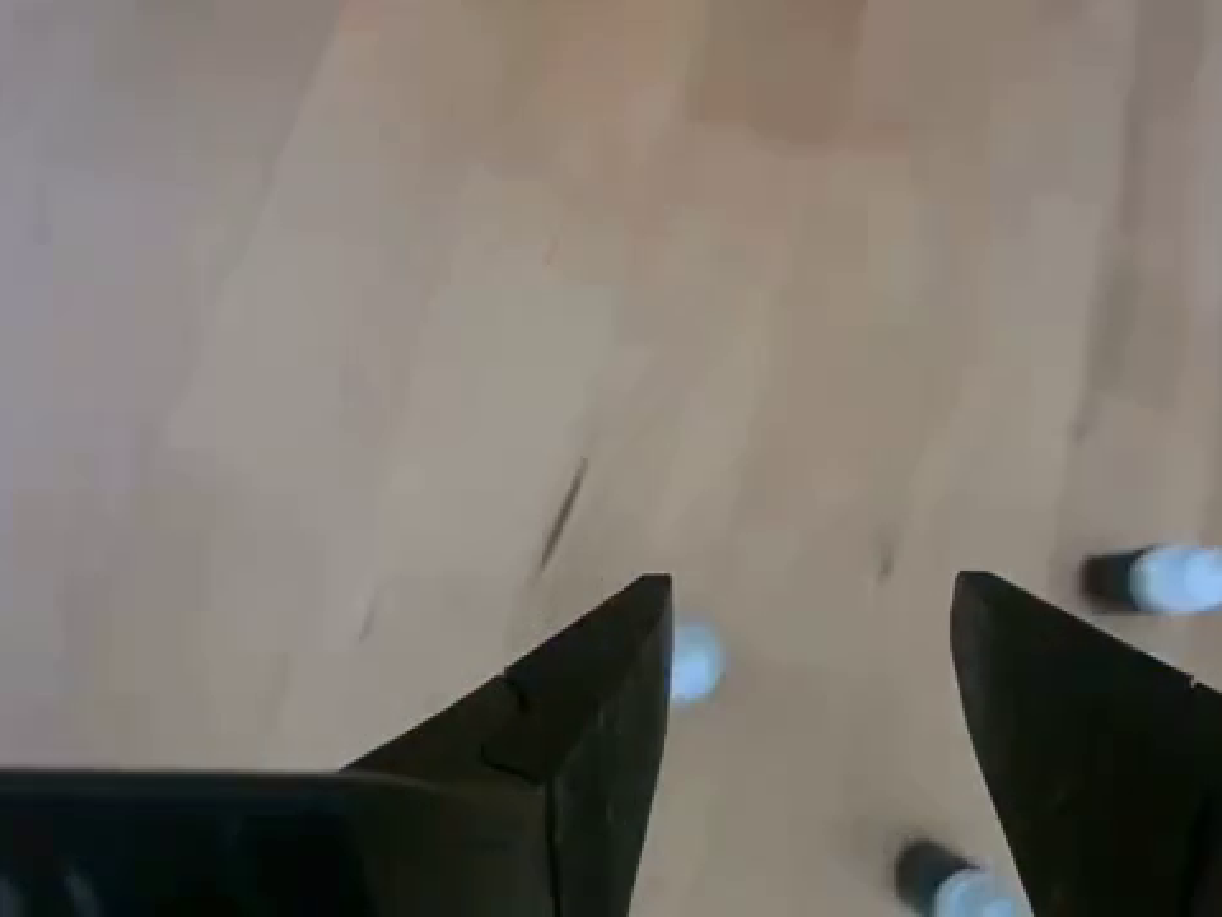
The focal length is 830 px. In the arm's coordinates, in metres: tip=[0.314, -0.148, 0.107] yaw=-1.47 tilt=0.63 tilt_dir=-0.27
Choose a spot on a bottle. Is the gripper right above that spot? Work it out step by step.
Bottle: pixel (1167, 576)
Going straight down, the gripper lands at: (679, 630)
Gap right in the picture ≈ 0.126 m
Gap up in the picture ≈ 0.013 m
Picture right, in the arm's axes = (cos(yaw), sin(yaw)) = (cos(-1.47), sin(-1.47)) = (0.101, -0.995)
Picture up, in the arm's axes = (-sin(yaw), cos(yaw)) = (0.995, 0.101)
Move = gap right × picture right + gap up × picture up = 0.126 × (0.101, -0.995) + 0.013 × (0.995, 0.101) = (0.026, -0.124) m
New position = tip + move = (0.314, -0.148) + (0.026, -0.124) = (0.340, -0.272) m
Distance to move = √(0.026² + (-0.124)²) = 0.127 m
Lined up (within 0.02 m)? 0.127 ≥ 0.02, so no
